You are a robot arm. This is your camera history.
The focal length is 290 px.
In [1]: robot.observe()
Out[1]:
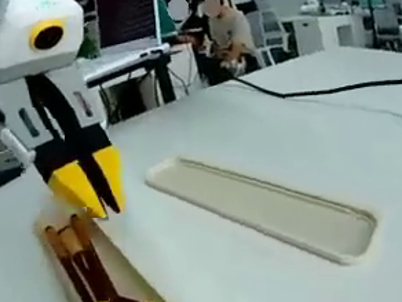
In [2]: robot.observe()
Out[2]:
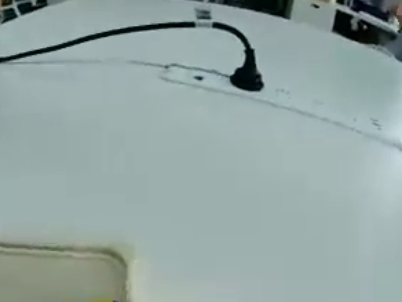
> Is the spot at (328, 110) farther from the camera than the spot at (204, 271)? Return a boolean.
true
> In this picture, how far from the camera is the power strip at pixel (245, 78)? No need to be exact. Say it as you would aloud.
thirty-one centimetres
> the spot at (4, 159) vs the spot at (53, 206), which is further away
the spot at (4, 159)
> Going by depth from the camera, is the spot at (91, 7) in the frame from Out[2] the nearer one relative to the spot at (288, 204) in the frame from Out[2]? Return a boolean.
false
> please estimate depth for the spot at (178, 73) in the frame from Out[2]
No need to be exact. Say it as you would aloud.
thirty-two centimetres
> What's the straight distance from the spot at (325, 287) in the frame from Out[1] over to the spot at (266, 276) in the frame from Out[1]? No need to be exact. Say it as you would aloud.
four centimetres
